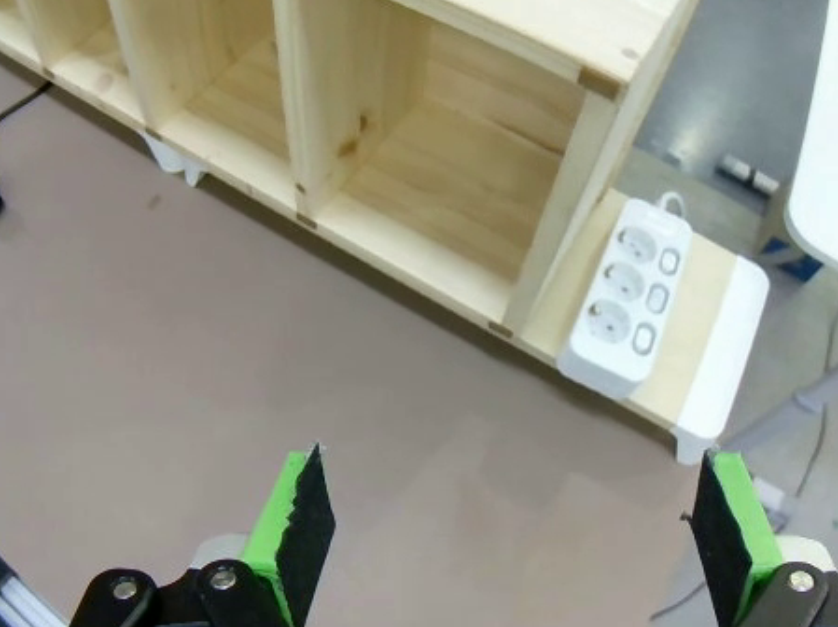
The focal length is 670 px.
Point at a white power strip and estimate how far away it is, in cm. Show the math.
Position in the image: (614, 342)
Edge pixels: (591, 283), (669, 316)
Apparent span = √((669 − 591)² + (316 − 283)²) = 85 px
Physical span ≈ 7.0 cm
Depth = focal length × physical span ÷ apparent span = 670 × 7.0 ÷ 85 = 55.2 cm
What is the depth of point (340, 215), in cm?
56.6
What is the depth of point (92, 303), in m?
0.559
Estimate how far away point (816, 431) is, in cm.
166.5
